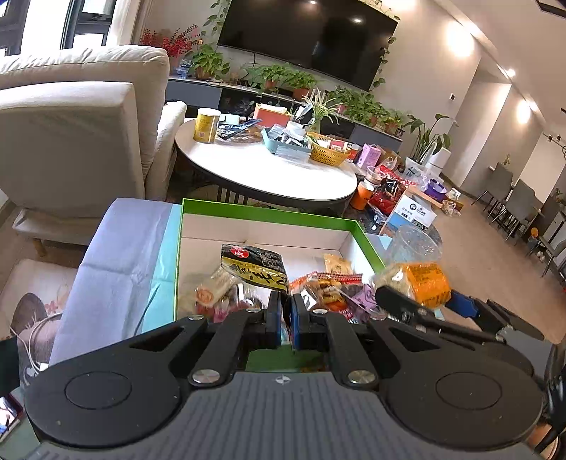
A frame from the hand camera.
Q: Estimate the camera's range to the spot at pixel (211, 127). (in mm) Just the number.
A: 863
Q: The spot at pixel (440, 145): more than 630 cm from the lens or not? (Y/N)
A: N
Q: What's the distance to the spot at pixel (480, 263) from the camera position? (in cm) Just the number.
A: 199.7
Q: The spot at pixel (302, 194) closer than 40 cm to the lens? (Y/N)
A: N
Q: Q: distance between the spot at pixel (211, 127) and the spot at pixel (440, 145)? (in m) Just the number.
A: 2.765
